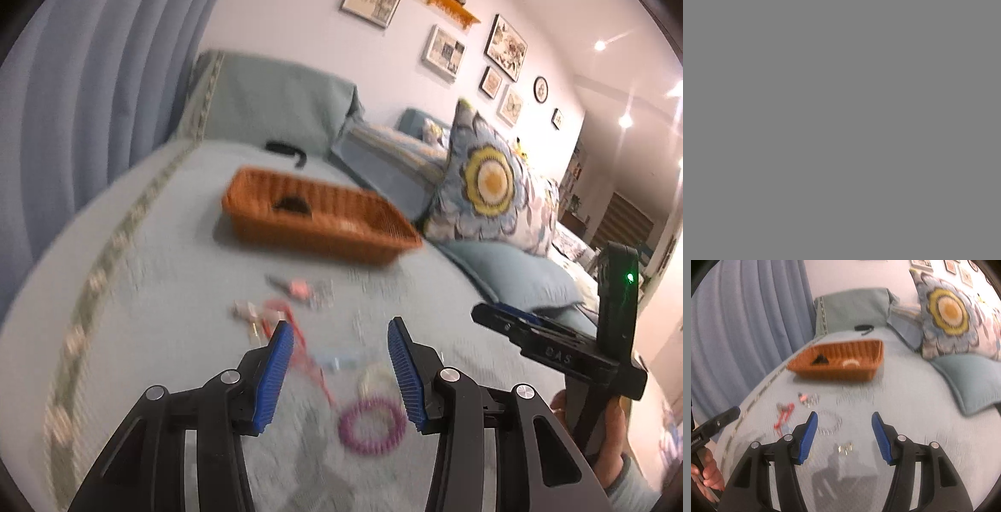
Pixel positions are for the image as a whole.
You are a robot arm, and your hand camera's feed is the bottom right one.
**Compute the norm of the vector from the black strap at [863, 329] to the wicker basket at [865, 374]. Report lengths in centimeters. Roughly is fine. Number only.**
85

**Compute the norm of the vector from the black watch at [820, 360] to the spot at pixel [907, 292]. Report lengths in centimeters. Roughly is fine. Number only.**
135

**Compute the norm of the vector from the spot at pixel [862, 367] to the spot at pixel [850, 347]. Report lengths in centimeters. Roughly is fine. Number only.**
19

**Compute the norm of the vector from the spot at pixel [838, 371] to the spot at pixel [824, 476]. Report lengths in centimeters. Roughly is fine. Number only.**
23

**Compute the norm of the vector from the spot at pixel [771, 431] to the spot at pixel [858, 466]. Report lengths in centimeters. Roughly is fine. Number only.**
21

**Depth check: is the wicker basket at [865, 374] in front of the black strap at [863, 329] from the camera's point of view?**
yep

